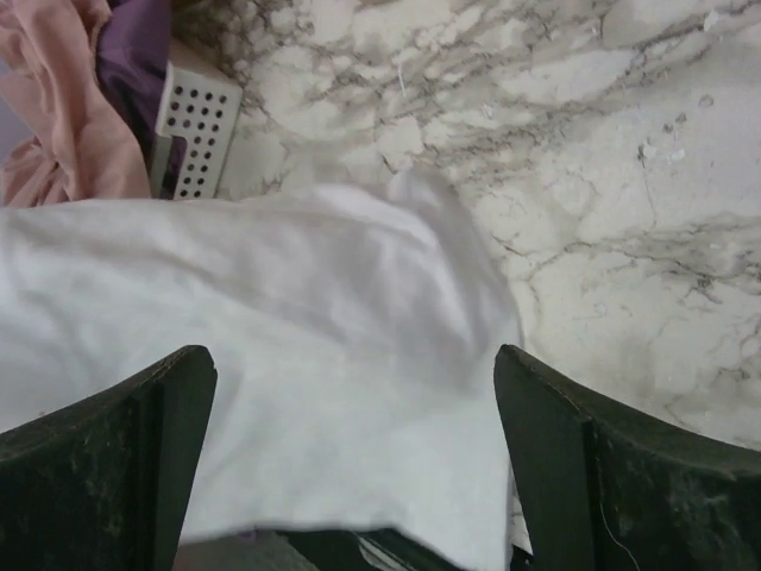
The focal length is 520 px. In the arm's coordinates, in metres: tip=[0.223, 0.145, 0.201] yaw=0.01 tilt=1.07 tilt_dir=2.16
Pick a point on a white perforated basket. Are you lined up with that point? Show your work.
White perforated basket: at (201, 100)
Spot straight below the gripper: (605, 309)
Gap right in the image ~ -0.351 m
Gap up in the image ~ 0.183 m
Image right, in the arm's axes = (cos(yaw), sin(yaw)) = (cos(0.01), sin(0.01)) = (1.000, 0.010)
Image up, in the arm's axes = (-sin(yaw), cos(yaw)) = (-0.010, 1.000)
Move = gap right * image right + gap up * image up = -0.351 * (1.000, 0.010) + 0.183 * (-0.010, 1.000) = (-0.353, 0.179) m
New position = tip + move = (0.223, 0.145) + (-0.353, 0.179) = (-0.130, 0.324) m
Distance to move = sqrt((-0.353)**2 + 0.179**2) = 0.396 m
Lined up (within 0.02 m)? 0.396 >= 0.02, so no
